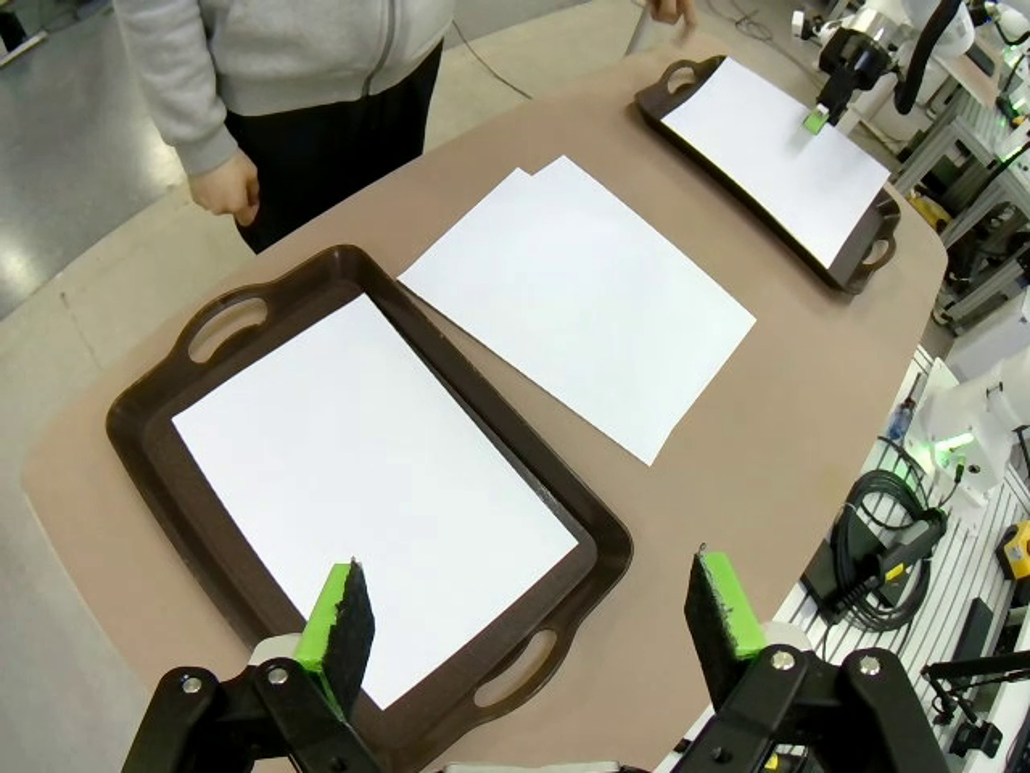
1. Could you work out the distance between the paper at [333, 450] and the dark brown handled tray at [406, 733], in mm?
Around 237mm, point to point.
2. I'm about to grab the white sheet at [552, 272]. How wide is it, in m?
Probably around 0.302m.
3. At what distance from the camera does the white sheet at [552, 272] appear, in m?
Approximately 0.581m.
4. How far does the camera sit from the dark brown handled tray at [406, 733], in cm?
Estimated at 39.1cm.
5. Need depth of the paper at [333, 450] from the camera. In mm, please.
Its depth is about 464mm.
